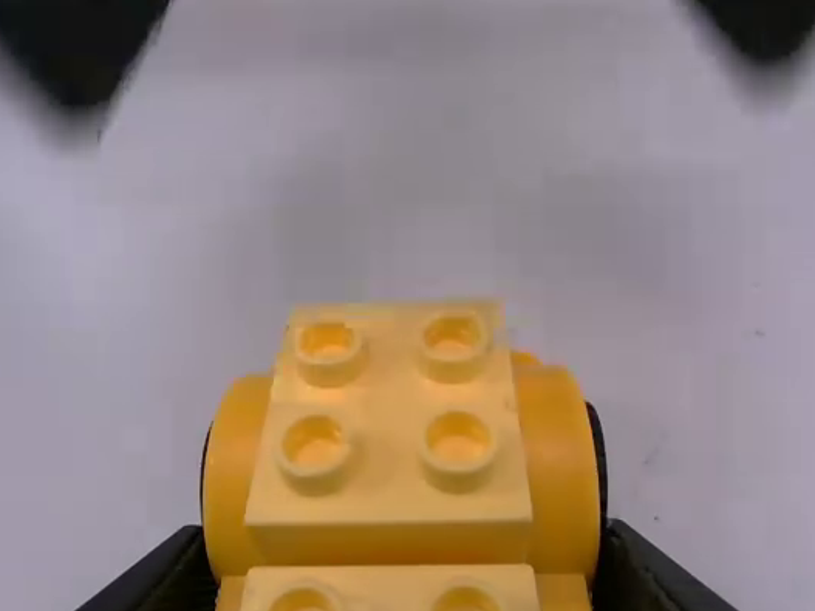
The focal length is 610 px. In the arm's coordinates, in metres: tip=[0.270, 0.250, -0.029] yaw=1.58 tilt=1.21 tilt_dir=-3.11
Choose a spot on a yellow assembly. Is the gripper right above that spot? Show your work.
Yellow assembly: pixel (392, 491)
Going straight down, the gripper lands at: (400, 557)
Error right in the image: about 0.001 m
Error up in the image: about -0.003 m
Image right, in the arm's axes = (cos(yaw), sin(yaw)) = (cos(1.58), sin(1.58)) = (-0.009, 1.000)
Image up, in the arm's axes = (-sin(yaw), cos(yaw)) = (-1.000, -0.009)
Move = error right * image right + error up * image up = 0.001 * (-0.009, 1.000) + (-0.003) * (-1.000, -0.009) = (0.003, 0.001) m
Goal = tip + move = (0.270, 0.250) + (0.003, 0.001) = (0.273, 0.251) m
Distance to move = sqrt(0.003^2 + 0.001^2) = 0.003 m
Lined up (within 0.02 m)? 0.003 < 0.02, so yes
